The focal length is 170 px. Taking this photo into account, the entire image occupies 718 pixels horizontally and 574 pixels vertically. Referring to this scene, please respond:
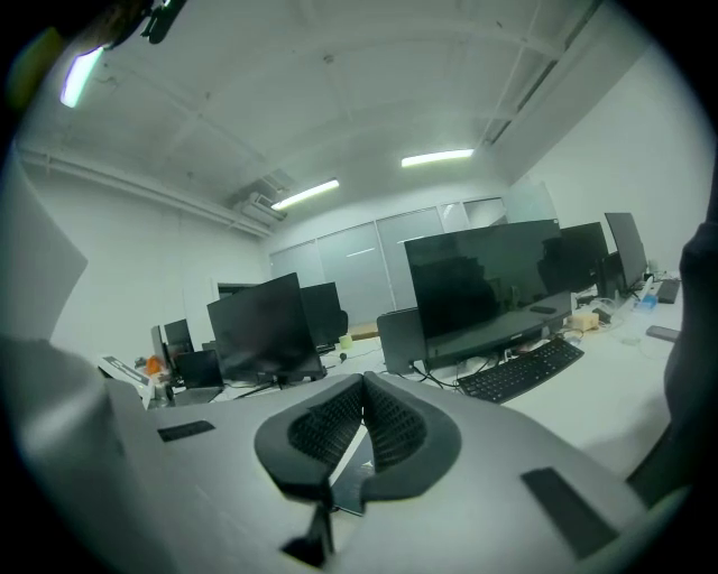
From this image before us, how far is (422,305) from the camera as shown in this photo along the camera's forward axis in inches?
18.77

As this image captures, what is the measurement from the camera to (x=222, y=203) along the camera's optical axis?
114.95 inches

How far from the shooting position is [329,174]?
10.703ft

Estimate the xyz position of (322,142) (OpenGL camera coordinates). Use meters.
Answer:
(-0.689, 2.563, -2.397)

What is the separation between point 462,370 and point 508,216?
13.747 feet

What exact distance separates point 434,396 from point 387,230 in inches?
140.14

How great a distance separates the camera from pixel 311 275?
142.07 inches

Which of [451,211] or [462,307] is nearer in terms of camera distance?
[462,307]

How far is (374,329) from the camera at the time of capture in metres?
3.174

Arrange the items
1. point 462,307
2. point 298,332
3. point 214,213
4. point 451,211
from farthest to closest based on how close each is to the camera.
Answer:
1. point 451,211
2. point 214,213
3. point 298,332
4. point 462,307

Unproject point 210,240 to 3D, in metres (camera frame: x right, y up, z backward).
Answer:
(-2.882, 0.930, -2.542)

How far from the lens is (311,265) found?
3608 millimetres

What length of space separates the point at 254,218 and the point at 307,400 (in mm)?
4333

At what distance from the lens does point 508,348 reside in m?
0.471

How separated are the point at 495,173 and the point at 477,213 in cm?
124.8

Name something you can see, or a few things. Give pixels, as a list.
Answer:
- dark notebook (356, 479)

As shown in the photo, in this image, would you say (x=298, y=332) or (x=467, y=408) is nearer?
(x=467, y=408)

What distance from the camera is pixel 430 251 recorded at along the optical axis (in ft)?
1.549
